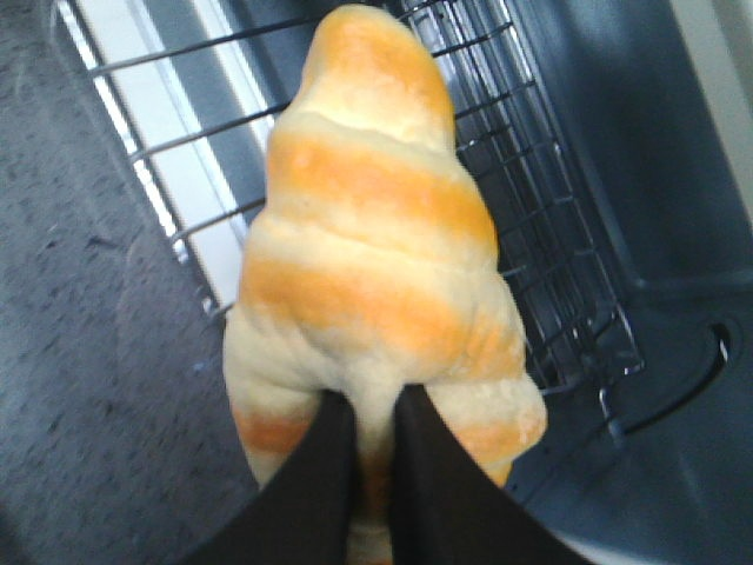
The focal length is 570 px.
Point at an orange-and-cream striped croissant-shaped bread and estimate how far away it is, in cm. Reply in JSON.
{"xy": [372, 293], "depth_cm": 10.9}
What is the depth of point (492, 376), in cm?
12.7
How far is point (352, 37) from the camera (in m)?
0.131
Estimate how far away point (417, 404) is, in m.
0.101
